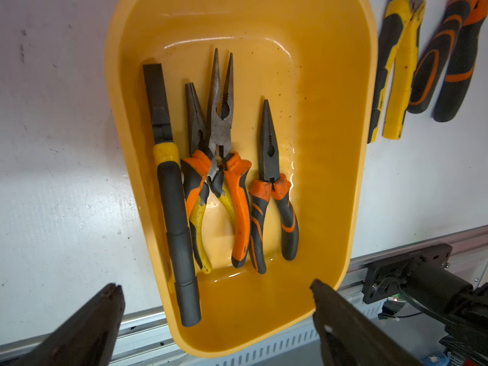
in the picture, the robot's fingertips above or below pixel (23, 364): above
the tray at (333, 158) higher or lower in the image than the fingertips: higher
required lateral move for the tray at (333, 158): right
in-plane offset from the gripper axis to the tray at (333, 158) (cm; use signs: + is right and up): (10.2, 2.4)
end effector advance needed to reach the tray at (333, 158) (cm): 10.3
